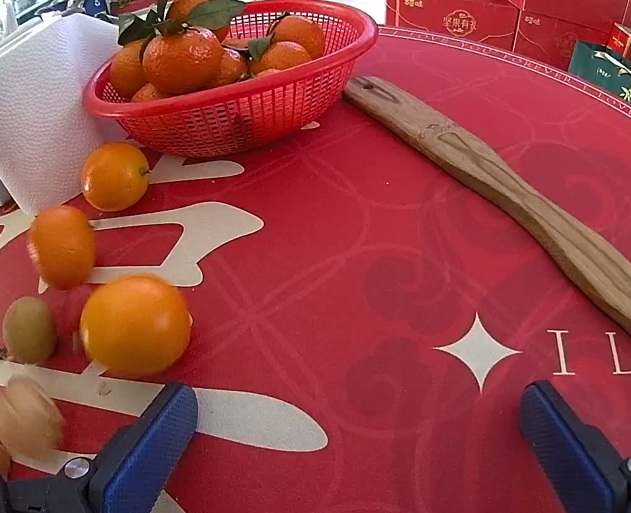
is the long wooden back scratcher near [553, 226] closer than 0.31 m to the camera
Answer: Yes
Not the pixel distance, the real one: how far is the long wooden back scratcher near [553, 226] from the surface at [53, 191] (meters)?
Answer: 0.257
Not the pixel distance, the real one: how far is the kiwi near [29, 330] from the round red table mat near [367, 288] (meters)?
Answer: 0.134
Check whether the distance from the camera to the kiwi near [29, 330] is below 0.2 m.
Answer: Yes
